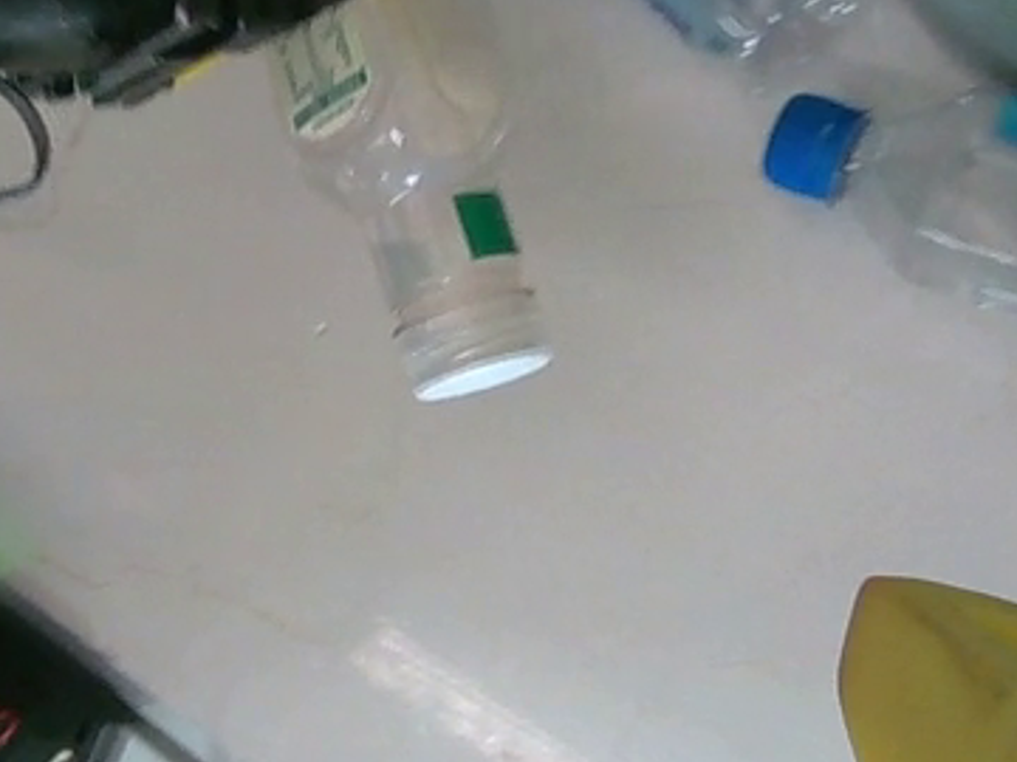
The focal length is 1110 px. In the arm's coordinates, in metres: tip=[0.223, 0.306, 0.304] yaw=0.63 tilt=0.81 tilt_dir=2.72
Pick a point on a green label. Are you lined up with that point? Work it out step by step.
Green label: at (484, 210)
Where the gripper would land, going straight down: (798, 515)
Error right in the image ≈ -0.059 m
Error up in the image ≈ 0.080 m
Image right, in the arm's axes = (cos(yaw), sin(yaw)) = (cos(0.63), sin(0.63)) = (0.808, 0.589)
Image up, in the arm's axes = (-sin(yaw), cos(yaw)) = (-0.589, 0.808)
Move = error right × image right + error up × image up = -0.059 × (0.808, 0.589) + 0.080 × (-0.589, 0.808) = (-0.095, 0.030) m
New position = tip + move = (0.223, 0.306) + (-0.095, 0.030) = (0.128, 0.336) m
Length of the move = √((-0.095)² + 0.030²) = 0.100 m
Lined up (within 0.02 m)? 0.100 ≥ 0.02, so no
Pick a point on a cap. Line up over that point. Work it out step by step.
Cap: at (815, 134)
Where the gripper would land, going straight down: (798, 515)
Error right in the image ≈ 0.017 m
Error up in the image ≈ 0.110 m
Image right, in the arm's axes = (cos(yaw), sin(yaw)) = (cos(0.63), sin(0.63)) = (0.808, 0.589)
Image up, in the arm's axes = (-sin(yaw), cos(yaw)) = (-0.589, 0.808)
Move = error right × image right + error up × image up = 0.017 × (0.808, 0.589) + 0.110 × (-0.589, 0.808) = (-0.051, 0.099) m
New position = tip + move = (0.223, 0.306) + (-0.051, 0.099) = (0.172, 0.405) m
Length of the move = √((-0.051)² + 0.099²) = 0.111 m
Lined up to begin with (within 0.02 m)? 0.111 ≥ 0.02, so no
